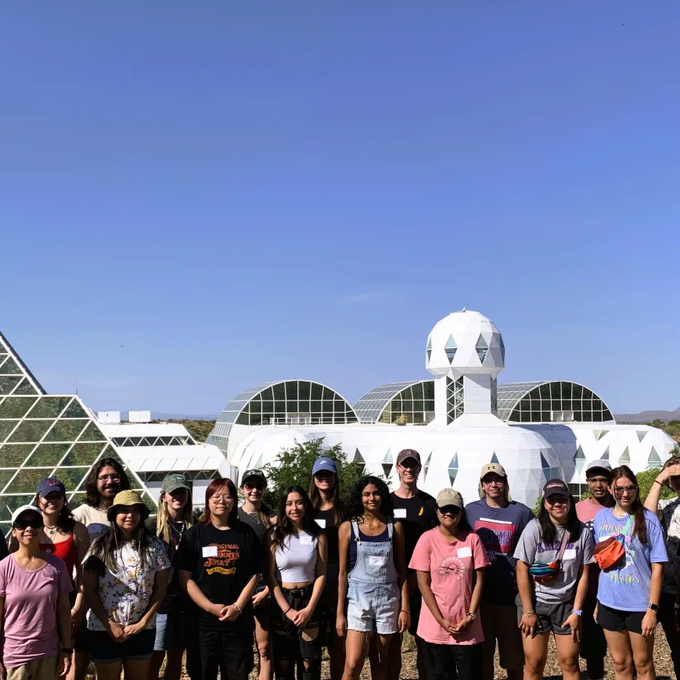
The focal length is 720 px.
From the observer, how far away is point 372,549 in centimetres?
633

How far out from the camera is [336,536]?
6593 millimetres

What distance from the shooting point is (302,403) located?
143 ft

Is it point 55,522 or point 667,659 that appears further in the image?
point 667,659

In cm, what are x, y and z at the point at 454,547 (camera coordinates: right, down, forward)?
(101, 183, 624)

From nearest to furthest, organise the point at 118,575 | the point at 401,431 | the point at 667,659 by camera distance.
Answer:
the point at 118,575 → the point at 667,659 → the point at 401,431

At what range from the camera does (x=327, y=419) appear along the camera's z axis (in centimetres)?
4404

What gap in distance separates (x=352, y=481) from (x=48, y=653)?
24431 mm

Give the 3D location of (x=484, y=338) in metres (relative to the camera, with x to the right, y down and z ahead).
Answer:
(6.89, -0.05, 34.04)

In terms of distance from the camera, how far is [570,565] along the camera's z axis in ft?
20.0

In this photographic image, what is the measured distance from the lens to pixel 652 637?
588 centimetres

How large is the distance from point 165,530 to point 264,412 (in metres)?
36.1

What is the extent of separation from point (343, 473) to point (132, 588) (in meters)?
24.8

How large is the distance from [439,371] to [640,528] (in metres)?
29.2

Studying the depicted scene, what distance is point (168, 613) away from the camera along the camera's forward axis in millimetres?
6631

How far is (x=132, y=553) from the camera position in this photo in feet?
19.3

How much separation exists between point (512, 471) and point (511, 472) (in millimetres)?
243

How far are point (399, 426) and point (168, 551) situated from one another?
33543 mm

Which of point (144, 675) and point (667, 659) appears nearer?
point (144, 675)

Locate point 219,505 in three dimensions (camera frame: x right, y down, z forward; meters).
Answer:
(-1.01, 1.40, 6.10)

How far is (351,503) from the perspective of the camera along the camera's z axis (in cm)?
655

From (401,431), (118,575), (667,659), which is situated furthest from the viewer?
(401,431)
